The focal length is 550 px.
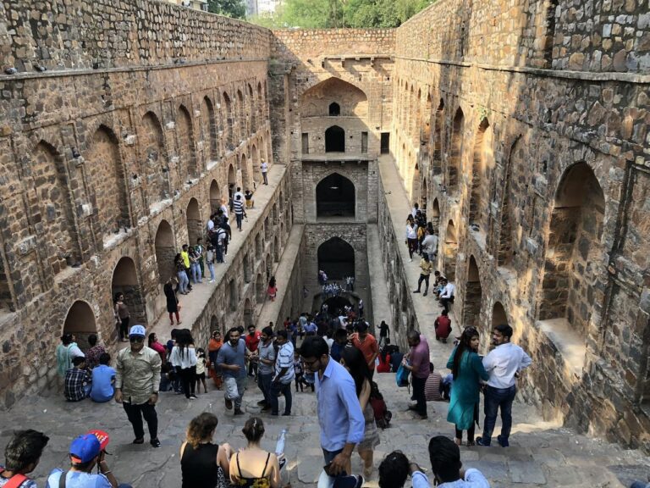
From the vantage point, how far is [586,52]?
5203 millimetres

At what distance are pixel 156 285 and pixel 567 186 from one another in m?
7.99

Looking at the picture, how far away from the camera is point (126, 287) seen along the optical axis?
10125mm

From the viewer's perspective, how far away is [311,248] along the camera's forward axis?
1041 inches

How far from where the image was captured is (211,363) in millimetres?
8586

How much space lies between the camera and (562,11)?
579 centimetres

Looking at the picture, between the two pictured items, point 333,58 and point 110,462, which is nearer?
point 110,462

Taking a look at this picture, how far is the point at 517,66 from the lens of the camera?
6.94 m

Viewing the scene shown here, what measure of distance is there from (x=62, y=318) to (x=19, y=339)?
0.98 m

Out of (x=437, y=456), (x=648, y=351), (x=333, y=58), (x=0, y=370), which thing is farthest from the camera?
(x=333, y=58)

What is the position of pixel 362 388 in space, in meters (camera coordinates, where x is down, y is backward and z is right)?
(1.05, -3.98, 0.27)

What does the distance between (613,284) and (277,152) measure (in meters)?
20.8

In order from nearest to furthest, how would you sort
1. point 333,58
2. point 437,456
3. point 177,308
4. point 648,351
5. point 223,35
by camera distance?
point 437,456, point 648,351, point 177,308, point 223,35, point 333,58

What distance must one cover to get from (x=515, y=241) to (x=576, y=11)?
3156mm

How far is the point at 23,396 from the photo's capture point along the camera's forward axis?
257 inches

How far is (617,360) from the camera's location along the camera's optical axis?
4723 millimetres

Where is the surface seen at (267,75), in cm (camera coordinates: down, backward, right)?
(-726, -2355, -247)

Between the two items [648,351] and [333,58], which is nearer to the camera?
[648,351]

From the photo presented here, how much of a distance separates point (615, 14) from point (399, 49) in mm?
18056

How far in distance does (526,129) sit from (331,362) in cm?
456

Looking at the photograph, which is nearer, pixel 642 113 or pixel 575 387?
pixel 642 113

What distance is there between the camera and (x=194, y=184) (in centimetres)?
1313

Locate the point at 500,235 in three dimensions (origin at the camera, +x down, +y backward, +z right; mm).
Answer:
(-128, -7871, 2535)
